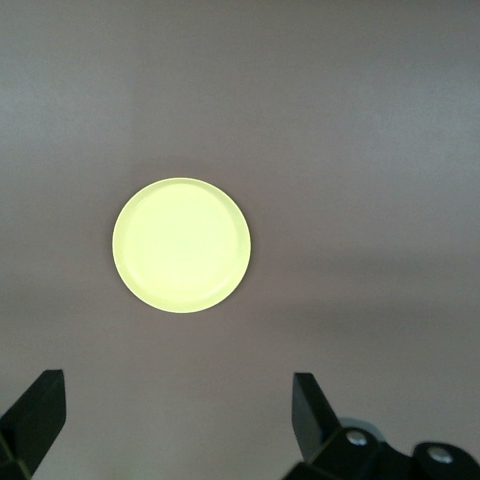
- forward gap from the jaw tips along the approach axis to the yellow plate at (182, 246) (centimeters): 37
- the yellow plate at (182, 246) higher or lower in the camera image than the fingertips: higher
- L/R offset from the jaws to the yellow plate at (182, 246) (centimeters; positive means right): -2
